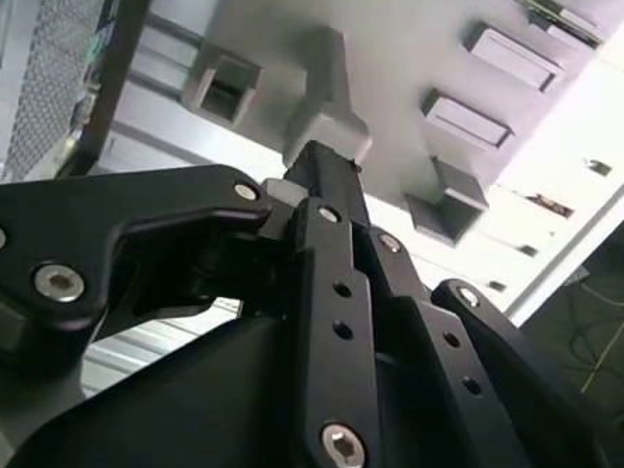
the spot at pixel column 66, row 317 camera distance: 0.069 m
depth at the spot at pixel column 65, row 77: 0.263 m
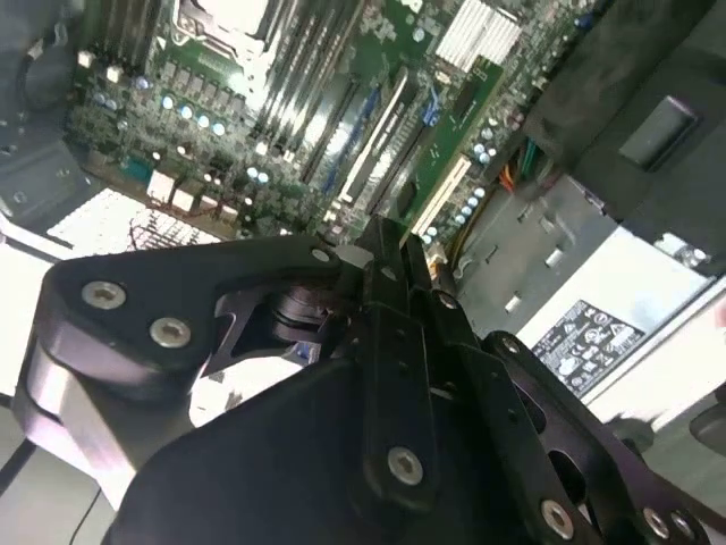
the spot at pixel column 42, row 371 camera distance: 0.073 m
depth at the spot at pixel column 67, row 80: 0.326 m
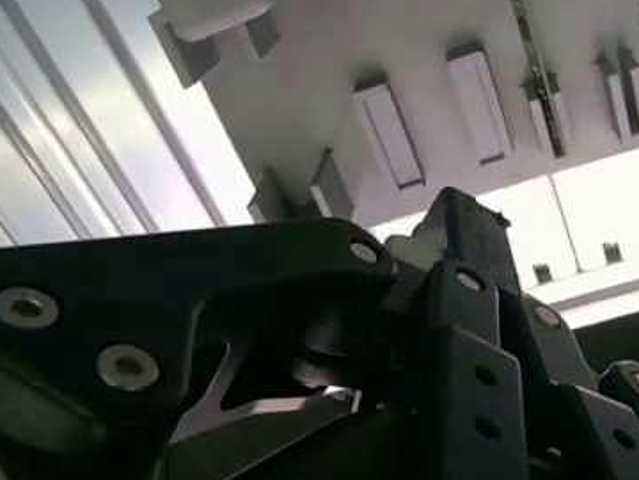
the spot at pixel column 323, row 73 camera distance: 0.341 m
depth at the spot at pixel column 34, row 434: 0.075 m
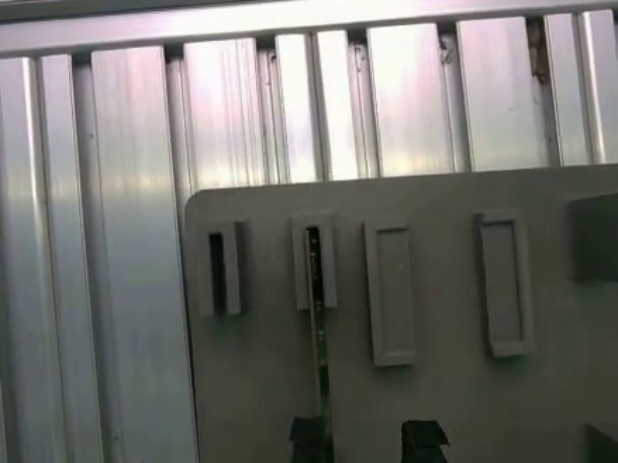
the spot at pixel column 78, row 391 camera distance: 0.237 m
depth at the spot at pixel column 179, row 444: 0.235 m
